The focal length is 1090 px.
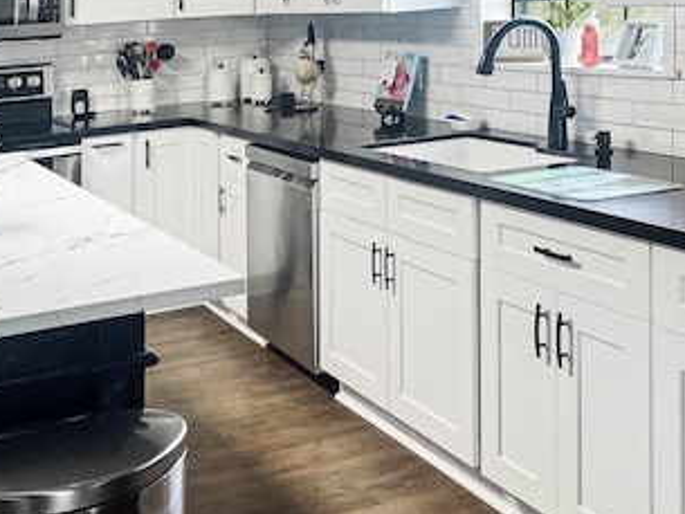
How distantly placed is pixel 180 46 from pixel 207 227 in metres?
1.19

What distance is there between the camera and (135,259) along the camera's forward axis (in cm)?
233

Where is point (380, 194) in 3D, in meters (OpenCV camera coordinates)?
(0.12, -0.21, 3.62)

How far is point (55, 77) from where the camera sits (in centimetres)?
538

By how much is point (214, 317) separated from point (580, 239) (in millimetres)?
2764

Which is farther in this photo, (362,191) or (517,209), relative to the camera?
(362,191)

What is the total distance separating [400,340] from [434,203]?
0.53 metres

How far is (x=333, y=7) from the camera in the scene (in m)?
4.54

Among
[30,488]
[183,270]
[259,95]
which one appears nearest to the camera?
[30,488]

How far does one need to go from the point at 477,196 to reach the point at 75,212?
1121mm

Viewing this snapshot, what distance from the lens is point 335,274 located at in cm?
400

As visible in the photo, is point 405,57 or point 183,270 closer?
point 183,270

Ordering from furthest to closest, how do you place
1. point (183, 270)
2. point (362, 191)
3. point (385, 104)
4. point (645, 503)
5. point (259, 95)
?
point (259, 95)
point (385, 104)
point (362, 191)
point (645, 503)
point (183, 270)

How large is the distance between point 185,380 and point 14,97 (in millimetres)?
1801

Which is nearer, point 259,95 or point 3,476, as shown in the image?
point 3,476

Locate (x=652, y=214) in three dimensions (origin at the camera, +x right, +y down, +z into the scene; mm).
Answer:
(722, -104, 2625)

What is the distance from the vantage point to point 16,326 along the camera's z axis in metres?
1.93

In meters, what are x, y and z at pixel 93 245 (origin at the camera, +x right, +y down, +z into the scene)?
(-0.57, -0.03, 2.47)

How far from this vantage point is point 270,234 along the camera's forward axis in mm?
4411

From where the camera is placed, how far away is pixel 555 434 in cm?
296

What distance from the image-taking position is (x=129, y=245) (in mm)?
2461

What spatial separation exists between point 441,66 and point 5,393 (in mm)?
2763

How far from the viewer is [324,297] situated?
4111mm
